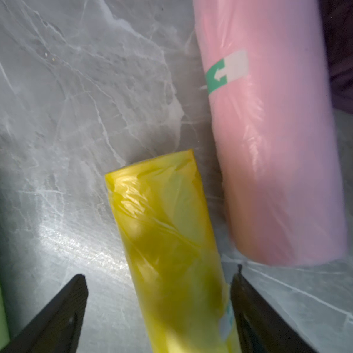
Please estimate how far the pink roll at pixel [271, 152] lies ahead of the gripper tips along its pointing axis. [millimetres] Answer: 15 mm
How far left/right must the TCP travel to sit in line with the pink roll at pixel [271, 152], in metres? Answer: 0.047 m right
